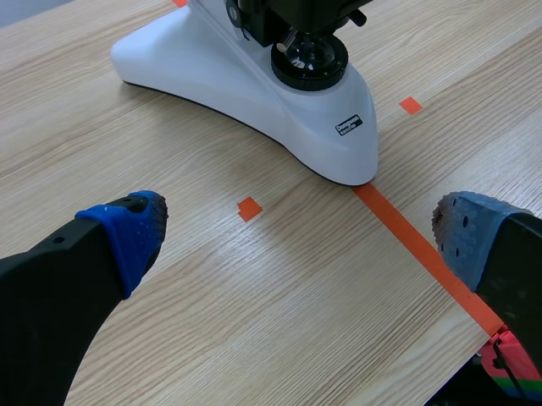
Let me know the depth of the white-and-black laboratory microscope at (x=255, y=94). Answer in millimetres.
286 millimetres
How far into the scene is the surface at (x=472, y=49), counting from the camera in millimetres?
404 millimetres
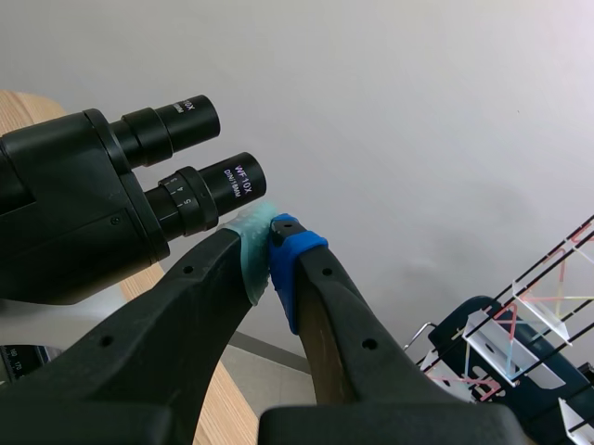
Let me know the depth of the black housing at (x=65, y=213). Answer in millimetres.
148 millimetres
How far into the scene is the surface at (x=567, y=189), counting from the camera in millimetres?
1082 millimetres
